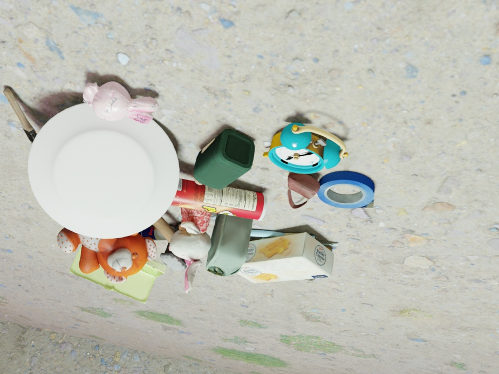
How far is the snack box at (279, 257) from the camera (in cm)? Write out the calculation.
Edge pixels: (238, 271), (333, 264)
True span parallel to the image plane ≈ 20.2 cm
Apparent span = √((333 - 238)² + (271 - 264)²) = 95 px
Focal length ≈ 500 px
Depth = focal length · true span / apparent span = 500 · 20.2 / 95 = 106.3 cm
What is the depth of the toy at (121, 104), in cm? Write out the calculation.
Edge pixels: (84, 89), (152, 119)
True span parallel to the image plane ≈ 10.9 cm
Apparent span = √((152 - 84)² + (119 - 89)²) = 74 px
Depth = focal length · true span / apparent span = 500 · 10.9 / 74 = 73.6 cm
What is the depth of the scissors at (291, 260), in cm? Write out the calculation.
Edge pixels: (239, 270), (333, 264)
True span parallel to the image plane ≈ 21.5 cm
Apparent span = √((333 - 239)² + (270 - 264)²) = 94 px
Depth = focal length · true span / apparent span = 500 · 21.5 / 94 = 114.4 cm
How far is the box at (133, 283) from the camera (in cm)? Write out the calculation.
Edge pixels: (75, 254), (153, 284)
True span parallel to the image plane ≈ 18.4 cm
Apparent span = √((153 - 75)² + (284 - 254)²) = 84 px
Depth = focal length · true span / apparent span = 500 · 18.4 / 84 = 109.5 cm
